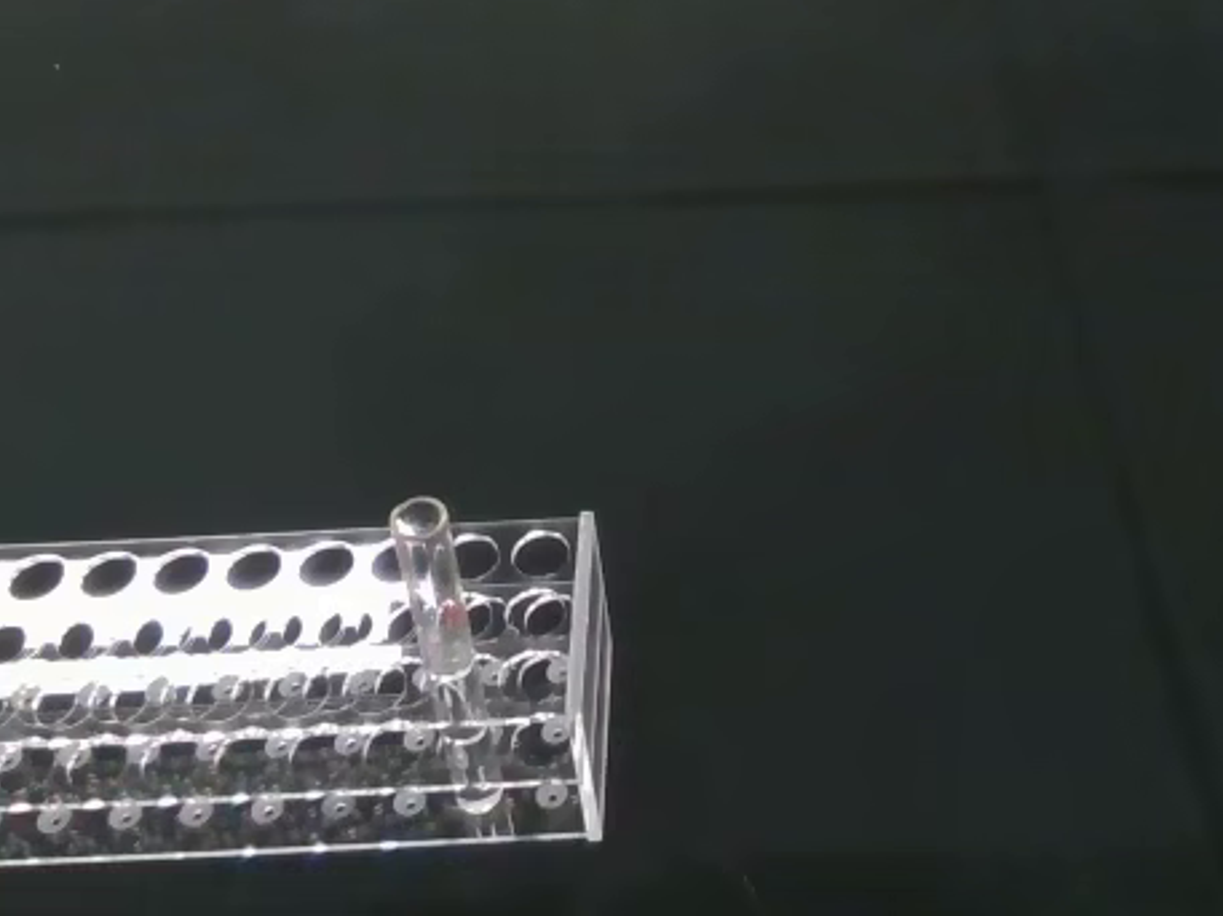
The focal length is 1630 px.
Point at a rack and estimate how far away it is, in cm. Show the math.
Location: (151, 705)
Opposite edges: (251, 538), (264, 854)
Apparent size = √((264 − 251)² + (854 − 538)²) = 316 px
Real size ≈ 10.4 cm
Distance from the camera = focal length × real size / apparent size = 1630 × 10.4 / 316 = 53.6 cm
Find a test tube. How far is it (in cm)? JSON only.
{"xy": [432, 601], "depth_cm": 48.7}
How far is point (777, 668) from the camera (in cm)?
59.3
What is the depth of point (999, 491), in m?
0.654
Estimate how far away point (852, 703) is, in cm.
58.1
